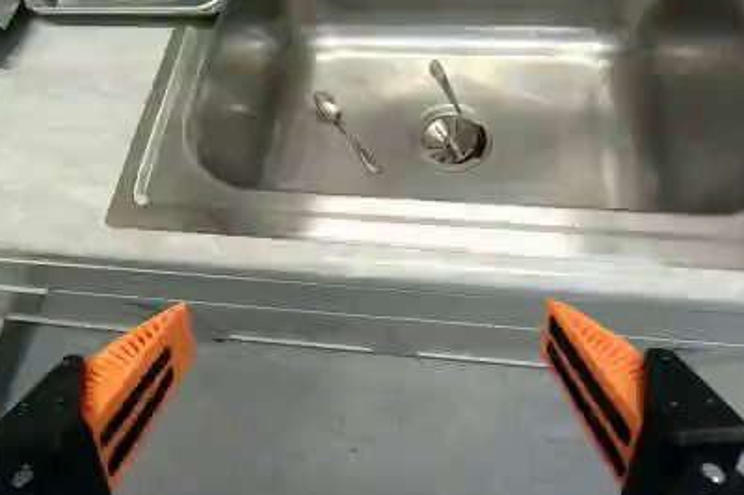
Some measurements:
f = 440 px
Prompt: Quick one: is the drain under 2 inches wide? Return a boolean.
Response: false

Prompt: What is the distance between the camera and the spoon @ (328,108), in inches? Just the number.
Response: 26.0

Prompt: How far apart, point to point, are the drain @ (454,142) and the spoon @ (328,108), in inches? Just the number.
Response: 7.6

